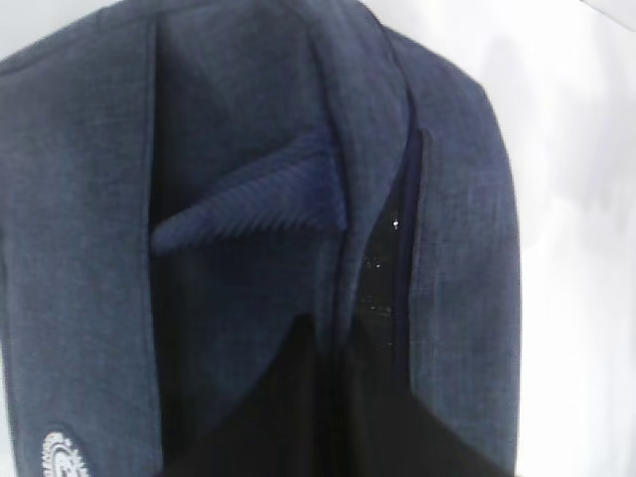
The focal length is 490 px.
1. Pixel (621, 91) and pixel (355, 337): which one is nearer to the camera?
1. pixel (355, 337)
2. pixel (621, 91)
1. pixel (355, 337)
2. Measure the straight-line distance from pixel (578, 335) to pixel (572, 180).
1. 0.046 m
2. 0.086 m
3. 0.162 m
3. 0.162 m
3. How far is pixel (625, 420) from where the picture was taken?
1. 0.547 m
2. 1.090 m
1. 0.547 m
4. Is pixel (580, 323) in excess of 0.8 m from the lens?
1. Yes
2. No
2. No
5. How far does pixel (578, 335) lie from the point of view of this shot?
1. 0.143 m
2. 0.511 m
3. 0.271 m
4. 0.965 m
2. 0.511 m
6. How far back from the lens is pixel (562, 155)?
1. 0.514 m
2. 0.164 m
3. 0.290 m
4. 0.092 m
1. 0.514 m
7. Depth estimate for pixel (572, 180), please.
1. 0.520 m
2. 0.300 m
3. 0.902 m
1. 0.520 m
